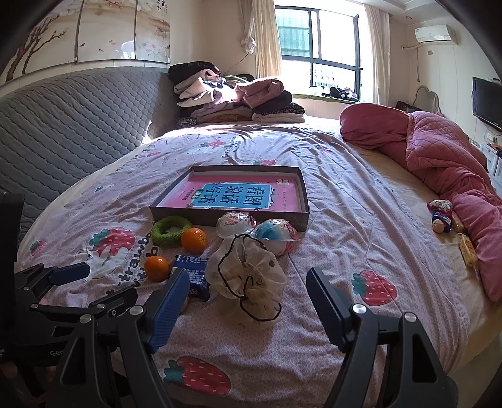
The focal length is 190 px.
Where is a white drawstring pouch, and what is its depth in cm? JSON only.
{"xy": [244, 272], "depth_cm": 21.6}
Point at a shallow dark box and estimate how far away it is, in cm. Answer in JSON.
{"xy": [208, 217], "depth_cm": 33.1}
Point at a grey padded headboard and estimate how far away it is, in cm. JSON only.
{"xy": [109, 116], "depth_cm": 69.9}
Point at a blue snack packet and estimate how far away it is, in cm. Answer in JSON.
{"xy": [194, 265], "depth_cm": 24.0}
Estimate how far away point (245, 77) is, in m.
2.179
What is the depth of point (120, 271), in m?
0.250
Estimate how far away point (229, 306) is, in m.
0.202
